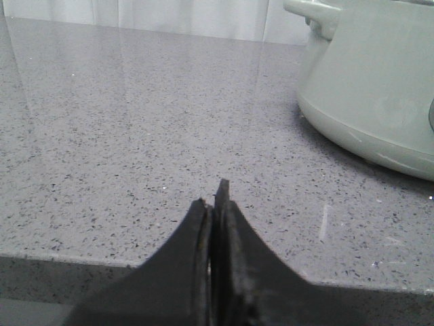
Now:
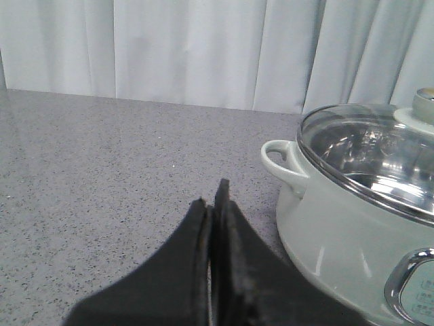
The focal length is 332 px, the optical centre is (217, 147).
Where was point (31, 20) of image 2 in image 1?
out of view
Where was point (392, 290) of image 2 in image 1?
out of view
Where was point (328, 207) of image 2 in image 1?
[365, 31]
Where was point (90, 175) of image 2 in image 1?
[93, 73]
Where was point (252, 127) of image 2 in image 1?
[263, 51]
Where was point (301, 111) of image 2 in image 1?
hidden
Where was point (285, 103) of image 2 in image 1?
[297, 33]
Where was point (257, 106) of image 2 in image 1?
[267, 37]
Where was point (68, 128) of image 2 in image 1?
[69, 44]
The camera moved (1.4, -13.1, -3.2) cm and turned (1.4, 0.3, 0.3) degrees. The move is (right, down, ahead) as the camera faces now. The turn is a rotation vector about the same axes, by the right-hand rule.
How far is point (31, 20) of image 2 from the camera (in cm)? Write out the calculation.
In image 1: out of view, so can't triangulate
Depth by eye ≈ 70.4 cm
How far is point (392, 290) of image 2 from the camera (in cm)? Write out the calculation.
In image 1: out of view, so can't triangulate
Depth by eye ≈ 25.8 cm
